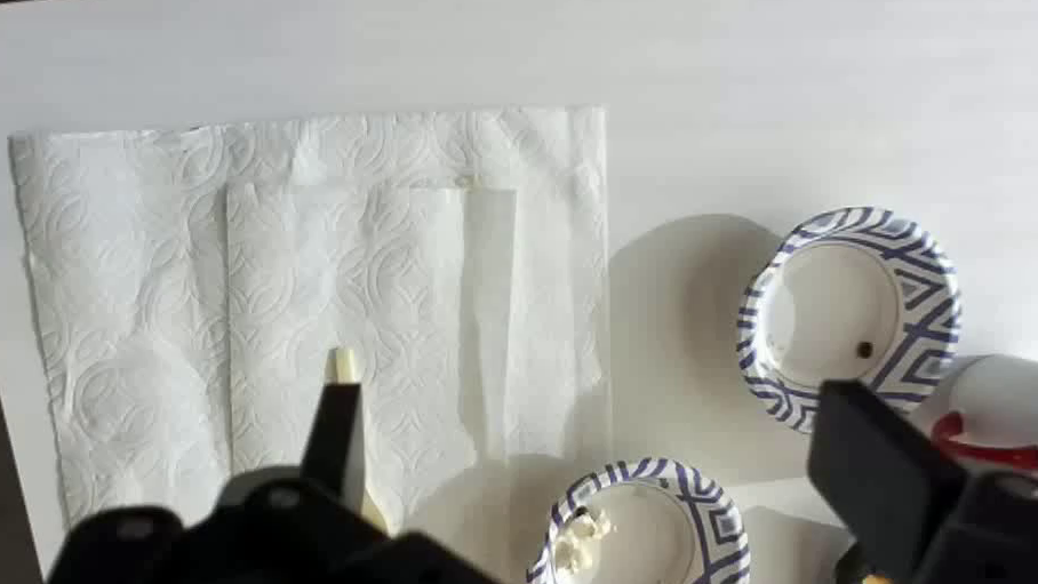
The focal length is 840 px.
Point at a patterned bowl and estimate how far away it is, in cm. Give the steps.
Location: (852, 300)
Endpoints: (738, 339), (957, 291)
Size in pixels = √((957 − 738)² + (339 − 291)²) = 224 px
Real size ≈ 14.5 cm
Depth = focal length × real size / size in pixels = 840 × 14.5 / 224 = 54.4 cm
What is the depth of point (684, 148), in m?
0.534
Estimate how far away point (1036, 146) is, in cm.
55.3
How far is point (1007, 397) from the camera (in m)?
0.533
